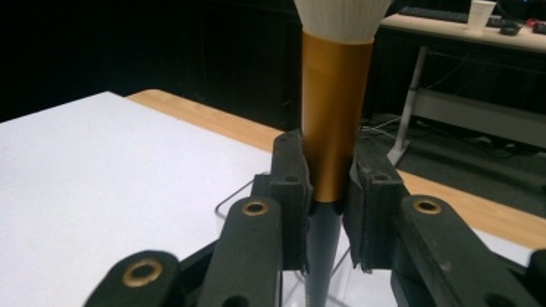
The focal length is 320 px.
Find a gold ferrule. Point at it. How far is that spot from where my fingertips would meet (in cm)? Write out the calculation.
Where the fingertips would meet: at (319, 155), depth ≈ 11.2 cm
Gold ferrule: at (335, 65), depth ≈ 7.0 cm
Ahead = object depth − fingertip depth = 7.0 − 11.2 = -4.2 cm
Right of the fingertips ≈ 0.0 cm
Down from the fingertips ≈ -2.2 cm
Distance = √(ahead² + right² + down²) = √((-4.2)² + 0.0² + (-2.2)²) = 4.7 cm
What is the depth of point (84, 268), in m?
0.28
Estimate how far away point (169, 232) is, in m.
0.33
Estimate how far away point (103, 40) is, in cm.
125.4
